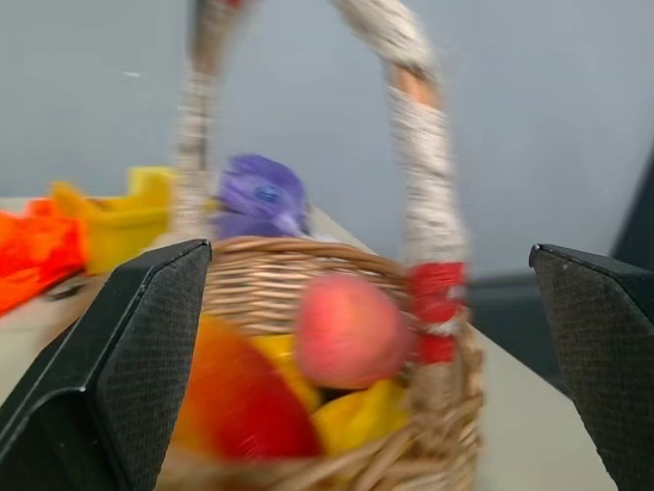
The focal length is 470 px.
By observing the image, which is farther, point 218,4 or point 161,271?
point 218,4

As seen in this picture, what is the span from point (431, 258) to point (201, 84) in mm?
159

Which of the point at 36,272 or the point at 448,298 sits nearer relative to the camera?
the point at 448,298

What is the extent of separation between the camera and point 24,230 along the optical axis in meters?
0.441

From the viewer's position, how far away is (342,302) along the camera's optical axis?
0.237 metres

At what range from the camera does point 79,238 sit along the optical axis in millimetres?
453

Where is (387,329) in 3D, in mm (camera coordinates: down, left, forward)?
(42, -31, 237)

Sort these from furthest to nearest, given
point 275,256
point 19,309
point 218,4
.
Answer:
point 19,309
point 275,256
point 218,4

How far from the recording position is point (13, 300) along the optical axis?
402 mm

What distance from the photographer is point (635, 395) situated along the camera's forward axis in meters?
0.068

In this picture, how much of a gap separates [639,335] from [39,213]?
542 millimetres

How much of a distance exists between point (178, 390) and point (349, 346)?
6.03 inches

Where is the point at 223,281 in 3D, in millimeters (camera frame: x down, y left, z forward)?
(23, 66, 300)

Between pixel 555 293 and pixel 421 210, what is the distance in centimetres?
6.1

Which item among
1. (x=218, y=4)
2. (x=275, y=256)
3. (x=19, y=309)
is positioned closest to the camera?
(x=218, y=4)

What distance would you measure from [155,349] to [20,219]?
1.571 feet

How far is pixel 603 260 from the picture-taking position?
3.27 inches

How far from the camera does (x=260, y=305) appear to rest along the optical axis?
0.996 feet

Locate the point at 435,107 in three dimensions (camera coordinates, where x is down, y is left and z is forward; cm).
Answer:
(-4.3, -3.4, 14.7)

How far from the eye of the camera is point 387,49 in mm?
147

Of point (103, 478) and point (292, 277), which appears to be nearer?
point (103, 478)

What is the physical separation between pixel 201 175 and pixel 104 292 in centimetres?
20.0

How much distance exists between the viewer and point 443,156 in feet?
0.483
